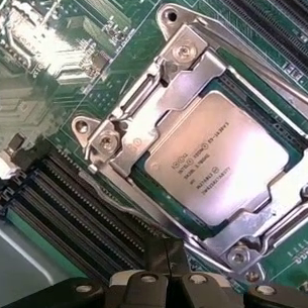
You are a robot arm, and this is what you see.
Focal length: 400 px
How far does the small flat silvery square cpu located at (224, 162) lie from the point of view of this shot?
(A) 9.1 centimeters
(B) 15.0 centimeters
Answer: B
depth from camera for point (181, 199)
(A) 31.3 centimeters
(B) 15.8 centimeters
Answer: B
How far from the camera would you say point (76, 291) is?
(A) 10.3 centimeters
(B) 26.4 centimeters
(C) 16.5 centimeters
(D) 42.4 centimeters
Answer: A
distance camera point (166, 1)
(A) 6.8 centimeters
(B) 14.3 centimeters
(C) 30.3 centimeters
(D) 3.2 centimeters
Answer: B
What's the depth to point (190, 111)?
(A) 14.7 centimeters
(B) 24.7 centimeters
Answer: A
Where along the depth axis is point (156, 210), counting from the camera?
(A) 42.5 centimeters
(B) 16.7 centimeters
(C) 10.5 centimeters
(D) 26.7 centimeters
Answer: B
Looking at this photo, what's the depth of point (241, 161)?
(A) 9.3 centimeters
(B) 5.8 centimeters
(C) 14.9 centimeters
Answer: C
